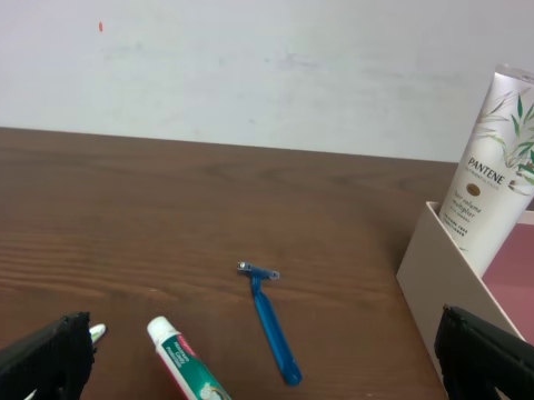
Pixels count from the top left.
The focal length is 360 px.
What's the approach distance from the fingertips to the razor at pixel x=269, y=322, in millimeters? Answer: 156 millimeters from the fingertips.
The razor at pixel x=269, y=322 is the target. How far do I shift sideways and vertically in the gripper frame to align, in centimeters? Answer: You'd move 1.1 centimeters to the right and 15.3 centimeters down.
